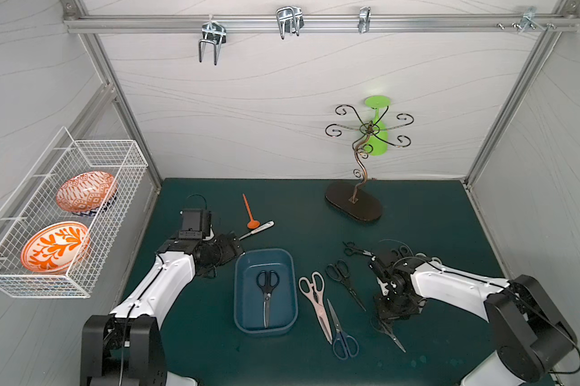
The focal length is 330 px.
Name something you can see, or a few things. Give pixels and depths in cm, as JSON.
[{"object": "pink handled scissors", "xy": [313, 286], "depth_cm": 95.7}, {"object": "black scissors", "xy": [338, 272], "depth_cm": 98.6}, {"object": "black scissors", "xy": [266, 281], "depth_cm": 95.9}, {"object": "metal spoon white handle", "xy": [267, 226], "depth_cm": 109.6}, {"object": "white wire basket", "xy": [55, 235], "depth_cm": 64.6}, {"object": "orange plastic spoon", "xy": [254, 223], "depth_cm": 111.1}]
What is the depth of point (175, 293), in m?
0.564
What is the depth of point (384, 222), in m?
1.147
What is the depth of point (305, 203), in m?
1.170
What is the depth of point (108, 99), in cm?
90.3
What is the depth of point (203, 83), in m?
0.970
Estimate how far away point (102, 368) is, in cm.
43.2
